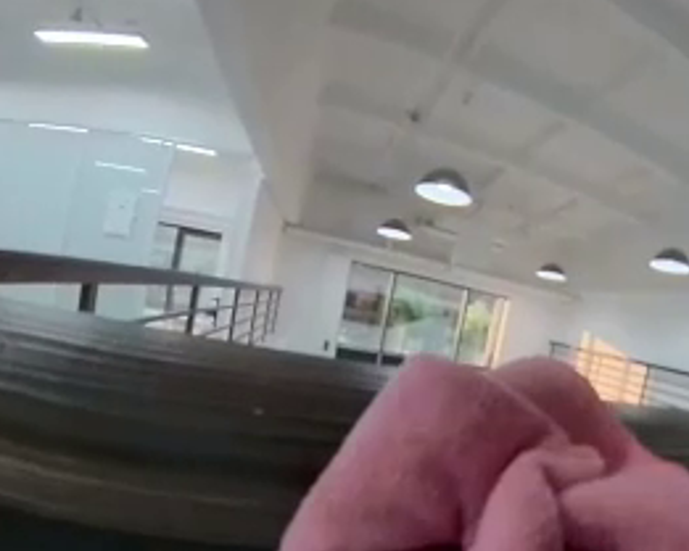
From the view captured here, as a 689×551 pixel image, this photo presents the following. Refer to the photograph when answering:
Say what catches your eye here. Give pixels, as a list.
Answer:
- handrail (35,425)

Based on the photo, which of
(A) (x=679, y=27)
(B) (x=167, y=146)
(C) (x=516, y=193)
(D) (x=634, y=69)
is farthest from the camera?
(C) (x=516, y=193)

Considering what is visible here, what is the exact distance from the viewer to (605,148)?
4.21 metres

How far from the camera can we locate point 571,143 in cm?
439.9

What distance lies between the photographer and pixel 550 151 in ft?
15.54

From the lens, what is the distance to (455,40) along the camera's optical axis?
3.57m

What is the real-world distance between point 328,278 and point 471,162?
10.700ft

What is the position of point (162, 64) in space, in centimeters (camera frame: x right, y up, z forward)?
(-226.3, 249.9, 473.0)

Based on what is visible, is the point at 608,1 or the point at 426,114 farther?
the point at 426,114

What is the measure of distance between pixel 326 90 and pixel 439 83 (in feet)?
4.86

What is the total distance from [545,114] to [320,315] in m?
5.02

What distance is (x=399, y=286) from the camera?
7.30 metres

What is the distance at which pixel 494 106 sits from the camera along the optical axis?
14.166ft

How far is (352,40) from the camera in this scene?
4019 millimetres

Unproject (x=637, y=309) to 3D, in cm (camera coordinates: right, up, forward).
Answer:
(482.4, -43.1, 540.6)

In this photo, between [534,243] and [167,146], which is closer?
[167,146]

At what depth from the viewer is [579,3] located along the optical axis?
8.379 ft

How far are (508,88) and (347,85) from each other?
1981 millimetres
